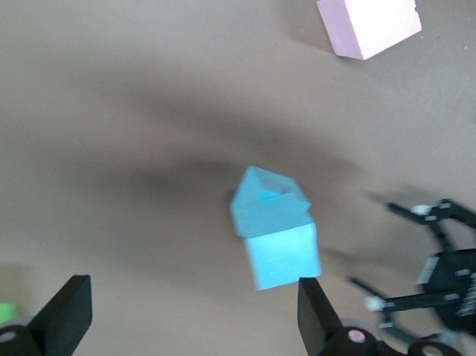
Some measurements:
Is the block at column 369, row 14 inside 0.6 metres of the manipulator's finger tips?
Yes

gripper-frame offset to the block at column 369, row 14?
Right by 0.145 metres, up by 0.171 metres, forward by 0.161 metres

